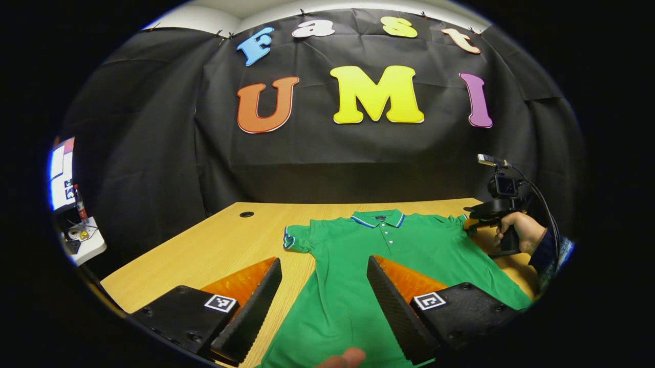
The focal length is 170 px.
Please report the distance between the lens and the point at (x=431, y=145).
roughly 540 millimetres
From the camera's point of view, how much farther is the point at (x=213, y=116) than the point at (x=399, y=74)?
roughly 100 millimetres
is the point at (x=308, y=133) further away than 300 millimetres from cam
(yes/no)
yes
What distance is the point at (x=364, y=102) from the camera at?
roughly 523 millimetres
